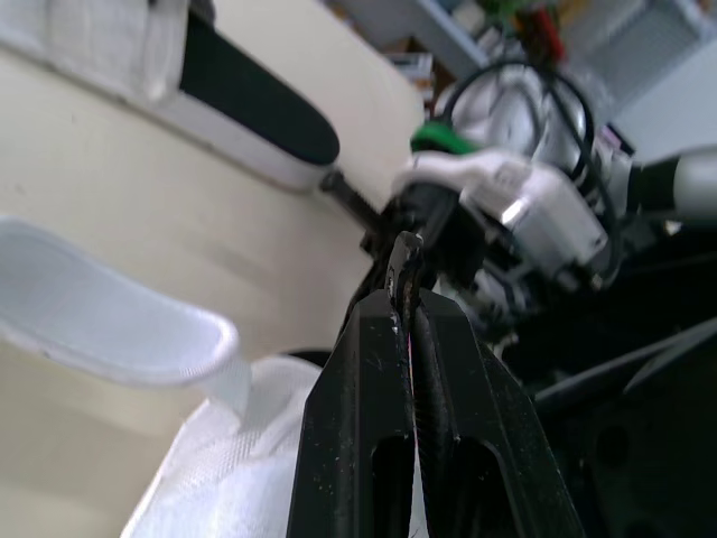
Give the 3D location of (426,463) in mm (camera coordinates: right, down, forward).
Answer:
(10, 29, 65)

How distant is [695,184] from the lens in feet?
1.040

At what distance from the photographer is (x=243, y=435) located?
0.133 meters

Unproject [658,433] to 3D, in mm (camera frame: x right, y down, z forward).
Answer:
(185, 101, 271)

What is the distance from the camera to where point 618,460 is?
0.289 metres

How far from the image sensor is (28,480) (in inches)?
4.69

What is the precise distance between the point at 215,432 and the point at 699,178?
1.182ft

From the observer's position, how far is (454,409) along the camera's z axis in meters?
0.061

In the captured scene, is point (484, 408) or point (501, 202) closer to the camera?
point (484, 408)

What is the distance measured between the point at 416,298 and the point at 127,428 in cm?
11.1

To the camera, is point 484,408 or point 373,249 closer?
point 484,408

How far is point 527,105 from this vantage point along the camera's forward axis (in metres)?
0.223

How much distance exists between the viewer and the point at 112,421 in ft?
0.455

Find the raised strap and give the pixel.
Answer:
[113, 326]

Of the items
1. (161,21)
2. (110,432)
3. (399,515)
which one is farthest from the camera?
(161,21)

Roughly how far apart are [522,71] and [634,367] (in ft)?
0.769

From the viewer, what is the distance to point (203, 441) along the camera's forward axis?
0.137m

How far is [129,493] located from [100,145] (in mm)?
143
